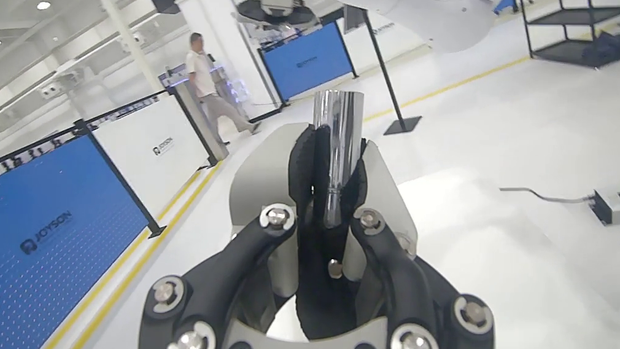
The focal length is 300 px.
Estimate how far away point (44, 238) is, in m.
1.817
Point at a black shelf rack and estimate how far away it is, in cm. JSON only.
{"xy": [569, 51], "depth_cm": 238.6}
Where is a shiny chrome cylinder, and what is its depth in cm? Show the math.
Pixel: (337, 110)
Endpoints: (333, 227), (339, 90)
Size in the image = sqrt((339 - 333)**2 + (227 - 90)**2) = 137 px
True size ~ 4.9 cm
Distance = focal length * true size / size in the image = 300 * 4.9 / 137 = 10.7 cm
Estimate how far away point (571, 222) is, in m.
1.109
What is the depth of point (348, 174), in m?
0.105
